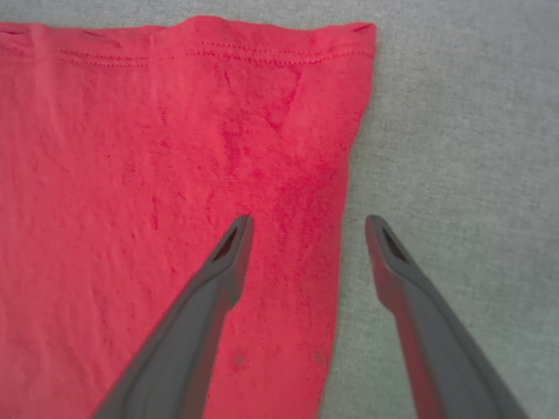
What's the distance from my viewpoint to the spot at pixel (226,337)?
157mm

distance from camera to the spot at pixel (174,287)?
163mm

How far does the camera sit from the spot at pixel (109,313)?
169mm

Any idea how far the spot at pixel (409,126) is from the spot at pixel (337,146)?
39mm

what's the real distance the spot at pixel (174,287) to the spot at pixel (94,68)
135mm

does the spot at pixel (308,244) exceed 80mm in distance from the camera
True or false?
true

